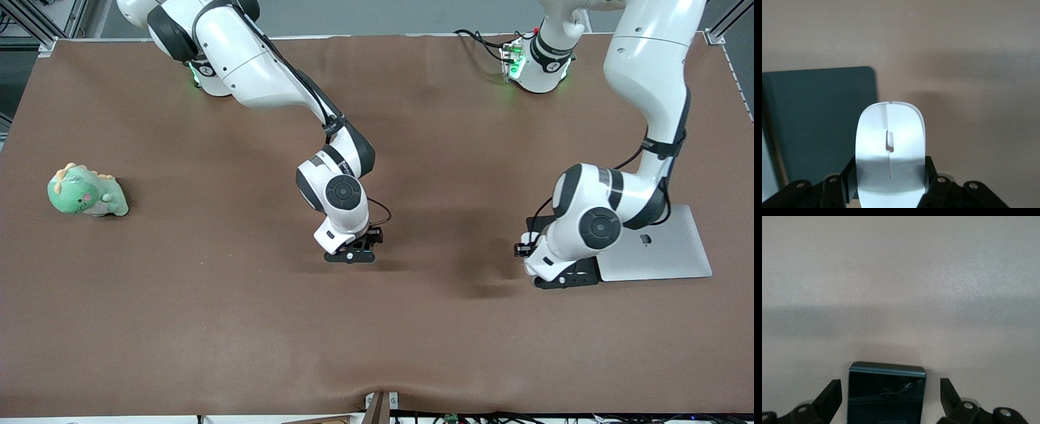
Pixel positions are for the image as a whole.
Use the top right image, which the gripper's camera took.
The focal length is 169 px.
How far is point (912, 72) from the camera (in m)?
0.211
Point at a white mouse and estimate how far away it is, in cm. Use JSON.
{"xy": [890, 151], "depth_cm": 13.6}
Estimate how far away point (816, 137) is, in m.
0.243
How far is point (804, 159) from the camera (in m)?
0.255
